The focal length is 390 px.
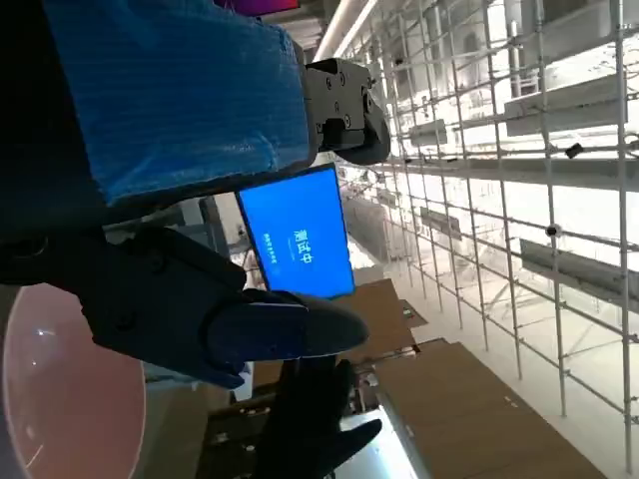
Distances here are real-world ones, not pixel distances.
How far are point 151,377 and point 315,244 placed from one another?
0.702m

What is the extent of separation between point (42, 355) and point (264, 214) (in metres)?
1.095

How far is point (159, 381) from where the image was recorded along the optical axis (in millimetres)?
1153

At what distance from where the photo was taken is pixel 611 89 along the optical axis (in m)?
2.213

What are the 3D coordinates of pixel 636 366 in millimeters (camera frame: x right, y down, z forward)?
(2071, 812, 2524)

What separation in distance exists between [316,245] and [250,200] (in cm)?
31.0

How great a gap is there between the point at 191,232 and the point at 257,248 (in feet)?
1.307

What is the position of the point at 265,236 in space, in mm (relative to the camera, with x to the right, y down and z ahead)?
(-191, -21, 1415)

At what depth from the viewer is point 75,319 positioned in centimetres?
31.7

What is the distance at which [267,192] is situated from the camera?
52.73 inches

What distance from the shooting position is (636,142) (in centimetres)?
211.7

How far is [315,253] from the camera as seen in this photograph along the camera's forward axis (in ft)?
4.922

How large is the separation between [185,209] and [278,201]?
344mm

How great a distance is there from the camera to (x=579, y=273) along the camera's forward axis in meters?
2.747

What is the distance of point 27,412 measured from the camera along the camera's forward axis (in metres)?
0.271

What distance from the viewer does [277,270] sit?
4.906 ft

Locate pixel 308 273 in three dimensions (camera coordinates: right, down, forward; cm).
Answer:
(-4.0, 12.5, 153.6)
